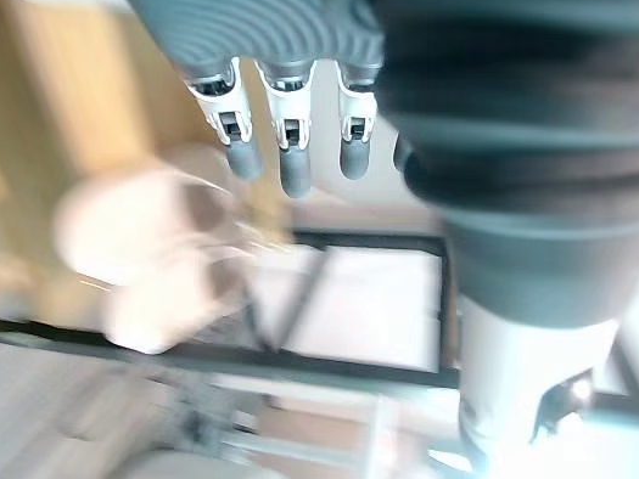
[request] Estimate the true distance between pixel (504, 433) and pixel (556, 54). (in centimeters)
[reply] 10.3
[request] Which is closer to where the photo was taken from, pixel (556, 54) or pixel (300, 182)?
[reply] pixel (556, 54)
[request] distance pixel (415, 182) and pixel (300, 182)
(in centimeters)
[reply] 12.6
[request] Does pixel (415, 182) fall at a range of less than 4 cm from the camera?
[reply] No
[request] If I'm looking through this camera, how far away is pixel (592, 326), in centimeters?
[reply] 6.4
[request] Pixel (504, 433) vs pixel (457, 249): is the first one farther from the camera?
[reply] Yes
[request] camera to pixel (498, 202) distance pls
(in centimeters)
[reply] 4.8
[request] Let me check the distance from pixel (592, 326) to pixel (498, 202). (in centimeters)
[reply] 3.5
